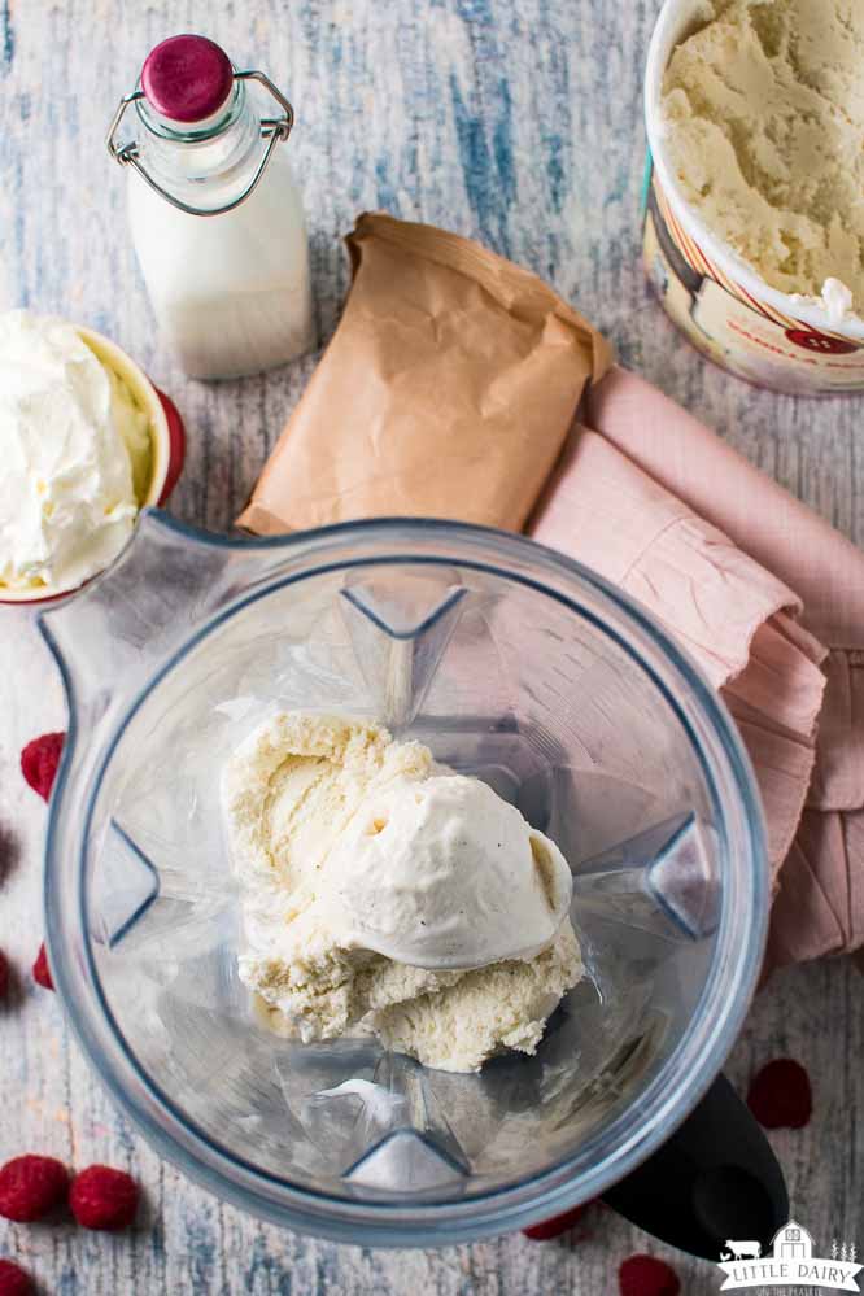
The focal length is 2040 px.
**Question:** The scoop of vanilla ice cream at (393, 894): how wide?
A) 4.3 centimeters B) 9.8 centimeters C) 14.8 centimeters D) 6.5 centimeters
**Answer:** B

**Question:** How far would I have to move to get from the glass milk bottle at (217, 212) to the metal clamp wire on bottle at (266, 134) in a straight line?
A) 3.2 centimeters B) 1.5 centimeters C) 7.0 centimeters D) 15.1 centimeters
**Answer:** A

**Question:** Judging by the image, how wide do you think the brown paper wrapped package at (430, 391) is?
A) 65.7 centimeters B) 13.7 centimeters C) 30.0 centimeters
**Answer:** B

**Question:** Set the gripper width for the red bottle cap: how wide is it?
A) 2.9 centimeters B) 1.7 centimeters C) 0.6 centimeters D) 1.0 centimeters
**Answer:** A

